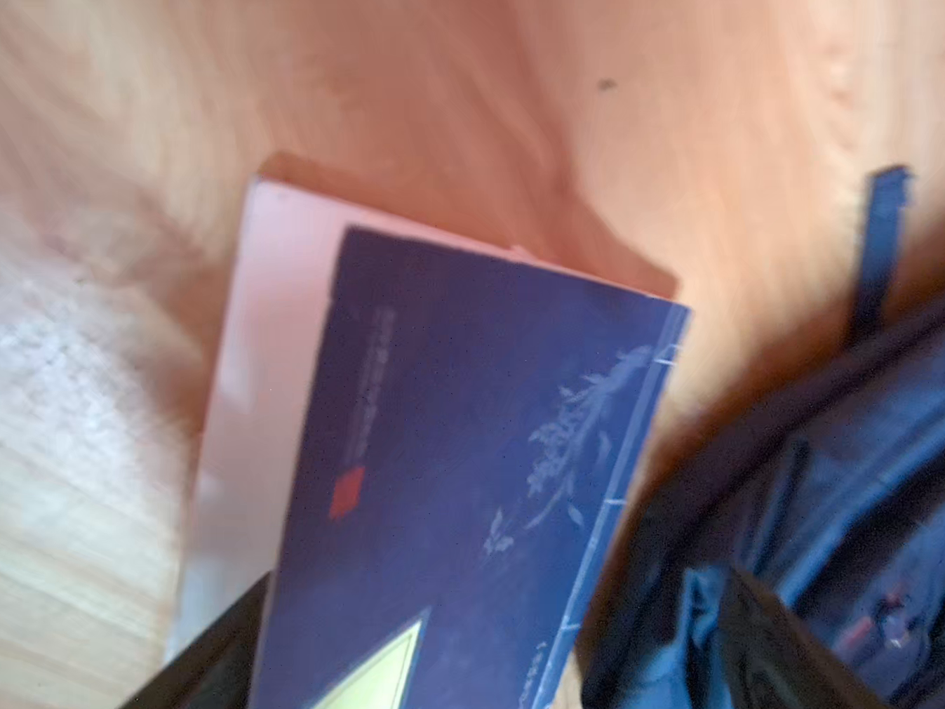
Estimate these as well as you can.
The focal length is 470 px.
Operator: The bag at pixel <889, 555>, left of the hand or right of it?
[A] right
[B] left
Robot: A
Operator: Along the approach vector, what's the offset from the TCP to the bag at pixel <889, 555>?
[A] 3.1 inches
[B] 5.9 inches
[C] 1.7 inches
[D] 0.9 inches
Robot: C
